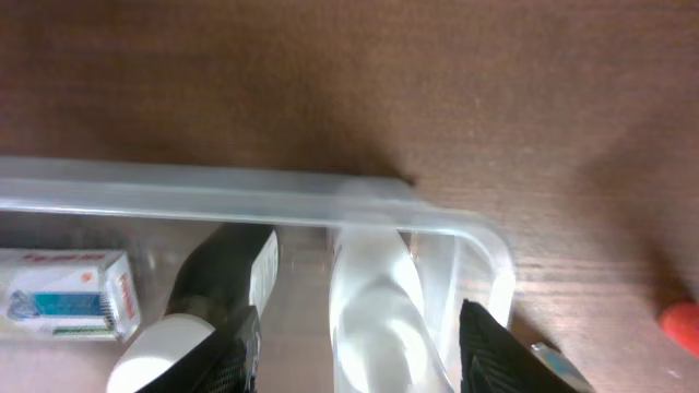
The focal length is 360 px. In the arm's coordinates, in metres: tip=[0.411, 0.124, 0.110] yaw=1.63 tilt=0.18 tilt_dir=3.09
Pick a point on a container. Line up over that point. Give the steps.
Container: at (142, 209)
Spot straight below the gripper: (343, 203)
Offset right in the image ~ -0.064 m
Offset up in the image ~ 0.025 m
Image right, in the arm's axes = (cos(yaw), sin(yaw)) = (cos(1.63), sin(1.63)) = (-0.059, 0.998)
Image up, in the arm's axes = (-sin(yaw), cos(yaw)) = (-0.998, -0.059)
Move = offset right * image right + offset up * image up = -0.064 * (-0.059, 0.998) + 0.025 * (-0.998, -0.059) = (-0.021, -0.065) m
Goal = tip + move = (0.411, 0.124) + (-0.021, -0.065) = (0.390, 0.059) m
Length of the move = sqrt((-0.021)**2 + (-0.065)**2) = 0.068 m
Lined up before moving (within 0.02 m)? 0.068 >= 0.02, so no
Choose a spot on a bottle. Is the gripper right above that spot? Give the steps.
Bottle: at (226, 276)
Spot straight below the gripper: (343, 203)
Offset right in the image ~ -0.049 m
Offset up in the image ~ -0.012 m
Image right, in the arm's axes = (cos(yaw), sin(yaw)) = (cos(1.63), sin(1.63)) = (-0.059, 0.998)
Image up, in the arm's axes = (-sin(yaw), cos(yaw)) = (-0.998, -0.059)
Move = offset right * image right + offset up * image up = -0.049 * (-0.059, 0.998) + (-0.012) * (-0.998, -0.059) = (0.015, -0.048) m
Goal = tip + move = (0.411, 0.124) + (0.015, -0.048) = (0.426, 0.076) m
Length of the move = sqrt(0.015**2 + (-0.048)**2) = 0.050 m
Lined up (within 0.02 m)? 0.050 >= 0.02, so no
